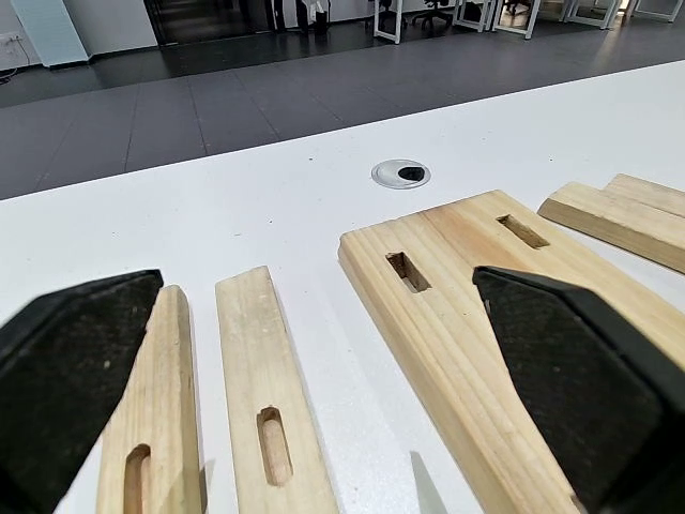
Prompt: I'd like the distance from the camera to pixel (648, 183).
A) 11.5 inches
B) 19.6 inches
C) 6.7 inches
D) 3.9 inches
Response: A

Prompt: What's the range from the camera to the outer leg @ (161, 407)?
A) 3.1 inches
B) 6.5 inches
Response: B

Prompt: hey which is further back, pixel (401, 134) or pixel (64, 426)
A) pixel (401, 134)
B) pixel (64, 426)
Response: A

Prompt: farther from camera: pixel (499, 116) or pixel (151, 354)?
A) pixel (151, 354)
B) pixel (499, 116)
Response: B

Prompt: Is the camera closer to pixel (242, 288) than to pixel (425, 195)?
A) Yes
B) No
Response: A

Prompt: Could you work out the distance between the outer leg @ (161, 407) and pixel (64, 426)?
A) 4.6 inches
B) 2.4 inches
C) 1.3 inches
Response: A

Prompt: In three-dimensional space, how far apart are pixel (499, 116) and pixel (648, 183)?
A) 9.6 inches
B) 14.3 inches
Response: A

